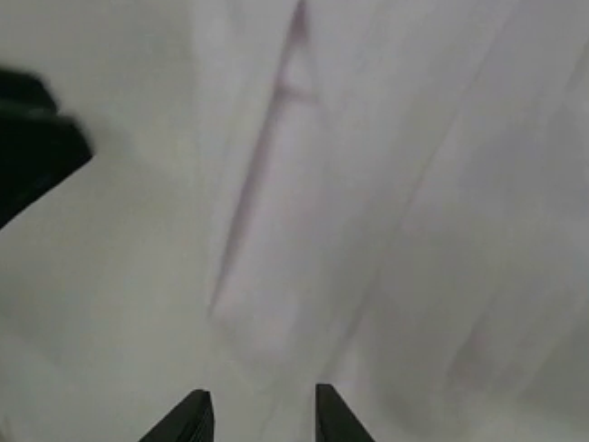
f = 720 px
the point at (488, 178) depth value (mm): 201
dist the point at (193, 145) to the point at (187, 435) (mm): 155
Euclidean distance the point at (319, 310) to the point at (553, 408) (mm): 76
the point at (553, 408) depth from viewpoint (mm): 190
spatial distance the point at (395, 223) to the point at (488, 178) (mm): 30
